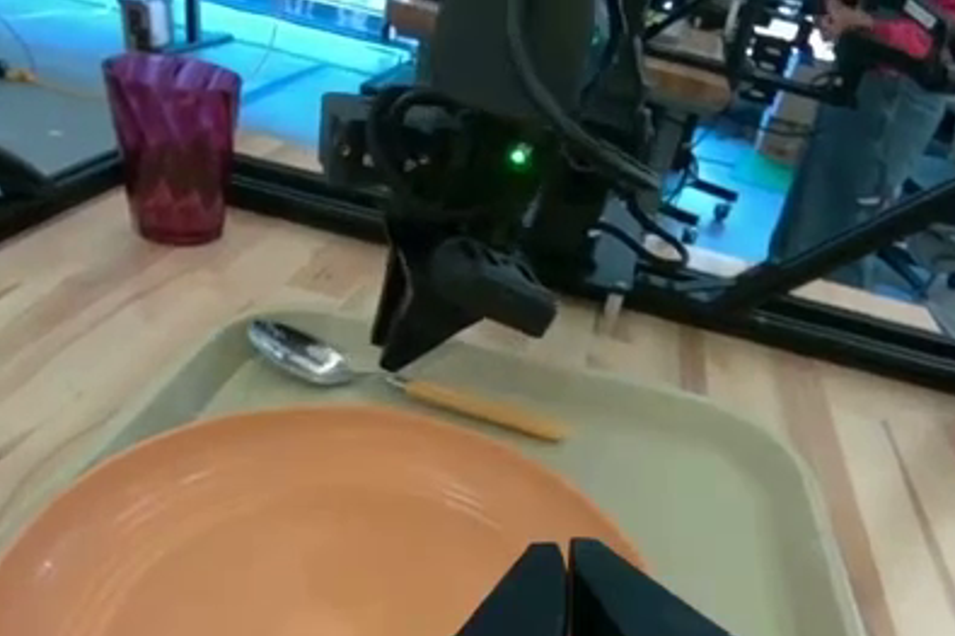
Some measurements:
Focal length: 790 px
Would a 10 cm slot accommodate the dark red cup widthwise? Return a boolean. True
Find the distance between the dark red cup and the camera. 51.2 cm.
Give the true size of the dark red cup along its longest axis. 12.4 cm.
